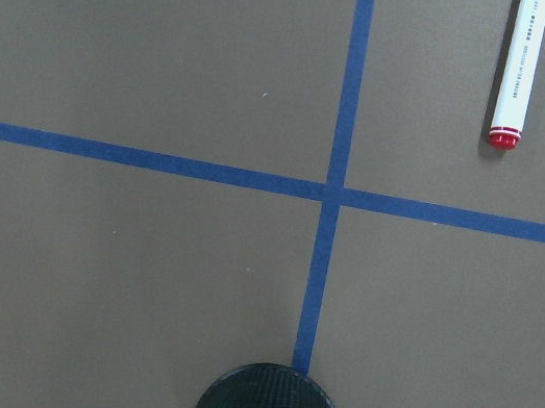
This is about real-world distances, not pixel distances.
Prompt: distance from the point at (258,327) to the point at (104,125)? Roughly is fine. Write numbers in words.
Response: Fourteen centimetres

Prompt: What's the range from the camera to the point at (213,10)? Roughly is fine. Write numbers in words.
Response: Twenty-eight centimetres

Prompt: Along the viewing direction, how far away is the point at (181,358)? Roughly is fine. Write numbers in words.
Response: Twenty-seven centimetres

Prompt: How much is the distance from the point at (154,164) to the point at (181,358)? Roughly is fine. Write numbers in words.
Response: Eleven centimetres

